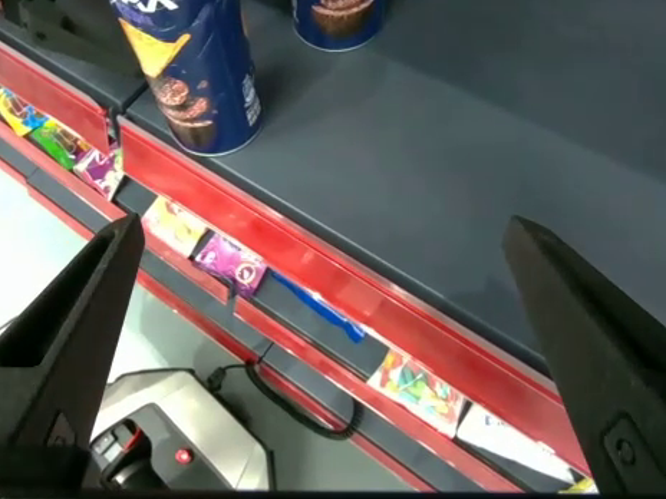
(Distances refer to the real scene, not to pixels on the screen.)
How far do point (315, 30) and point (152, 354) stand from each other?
3.398 ft

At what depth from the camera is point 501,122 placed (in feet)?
1.042

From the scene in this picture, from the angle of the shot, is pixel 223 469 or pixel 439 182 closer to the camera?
pixel 439 182

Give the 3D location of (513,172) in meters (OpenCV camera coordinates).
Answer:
(0.109, -0.047, 0.301)

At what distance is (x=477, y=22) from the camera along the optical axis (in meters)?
0.354

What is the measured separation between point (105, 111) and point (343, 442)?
91.9 centimetres

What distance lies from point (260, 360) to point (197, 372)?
188 millimetres

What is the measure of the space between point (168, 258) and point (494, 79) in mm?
596

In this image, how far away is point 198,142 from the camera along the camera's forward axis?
289 millimetres

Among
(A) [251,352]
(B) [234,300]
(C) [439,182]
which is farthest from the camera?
(A) [251,352]

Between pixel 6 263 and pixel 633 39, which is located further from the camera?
pixel 6 263

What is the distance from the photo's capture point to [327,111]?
32.2 cm

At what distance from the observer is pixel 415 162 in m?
0.305

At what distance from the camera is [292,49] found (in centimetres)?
34.7

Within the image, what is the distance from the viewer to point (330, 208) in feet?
0.954

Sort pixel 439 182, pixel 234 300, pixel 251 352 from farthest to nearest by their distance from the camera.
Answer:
pixel 251 352 > pixel 234 300 > pixel 439 182

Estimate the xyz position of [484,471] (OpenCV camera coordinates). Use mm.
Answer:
(191, 283, 623)

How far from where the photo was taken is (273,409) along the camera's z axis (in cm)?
108.0

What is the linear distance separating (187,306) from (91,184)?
424mm

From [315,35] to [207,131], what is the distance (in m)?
0.118

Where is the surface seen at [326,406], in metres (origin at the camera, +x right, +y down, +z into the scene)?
(-0.016, 0.340, 1.023)

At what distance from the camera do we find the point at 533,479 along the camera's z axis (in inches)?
23.99

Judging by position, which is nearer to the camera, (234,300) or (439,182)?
(439,182)
